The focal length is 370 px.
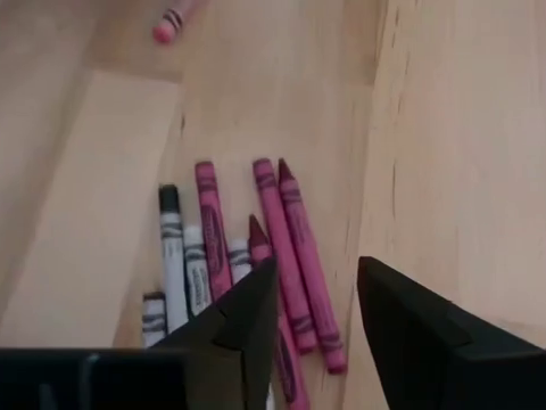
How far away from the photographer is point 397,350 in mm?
77

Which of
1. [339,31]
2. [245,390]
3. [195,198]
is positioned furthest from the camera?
[339,31]

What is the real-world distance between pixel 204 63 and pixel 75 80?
59 millimetres

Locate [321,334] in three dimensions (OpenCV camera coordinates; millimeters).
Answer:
(19, 50, 143)

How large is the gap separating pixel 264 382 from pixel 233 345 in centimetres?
2.8

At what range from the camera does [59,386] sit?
0.117 ft

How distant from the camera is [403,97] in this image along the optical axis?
18.3cm

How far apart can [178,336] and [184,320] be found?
3.20 inches

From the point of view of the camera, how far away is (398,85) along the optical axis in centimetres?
18.5

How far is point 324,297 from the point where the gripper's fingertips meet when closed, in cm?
4.2

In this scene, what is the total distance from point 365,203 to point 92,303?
0.12 m

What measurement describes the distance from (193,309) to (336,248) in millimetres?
64

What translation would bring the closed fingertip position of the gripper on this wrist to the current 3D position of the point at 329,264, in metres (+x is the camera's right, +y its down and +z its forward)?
(0.009, 0.006, 0.048)

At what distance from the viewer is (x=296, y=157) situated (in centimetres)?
17.0

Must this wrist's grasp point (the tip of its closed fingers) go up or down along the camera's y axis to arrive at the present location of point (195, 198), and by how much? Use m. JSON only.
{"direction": "up", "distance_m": 0.022}

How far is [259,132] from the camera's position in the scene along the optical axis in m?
0.17

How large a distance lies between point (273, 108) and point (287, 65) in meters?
0.03

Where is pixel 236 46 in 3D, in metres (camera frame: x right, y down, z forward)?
(-0.018, -0.079, 0.184)

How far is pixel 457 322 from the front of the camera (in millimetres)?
64

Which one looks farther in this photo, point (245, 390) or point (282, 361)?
point (282, 361)

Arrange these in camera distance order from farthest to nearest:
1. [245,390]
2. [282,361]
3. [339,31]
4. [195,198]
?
[339,31], [195,198], [282,361], [245,390]

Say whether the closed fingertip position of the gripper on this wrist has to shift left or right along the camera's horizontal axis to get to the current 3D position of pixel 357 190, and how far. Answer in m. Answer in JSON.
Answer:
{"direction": "right", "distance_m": 0.024}

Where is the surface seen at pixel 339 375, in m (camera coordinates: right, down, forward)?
(0.026, 0.067, 0.144)

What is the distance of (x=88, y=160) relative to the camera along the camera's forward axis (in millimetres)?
162

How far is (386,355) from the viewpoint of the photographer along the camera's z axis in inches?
3.29

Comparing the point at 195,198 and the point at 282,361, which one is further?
the point at 195,198

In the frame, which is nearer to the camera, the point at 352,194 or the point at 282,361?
the point at 282,361
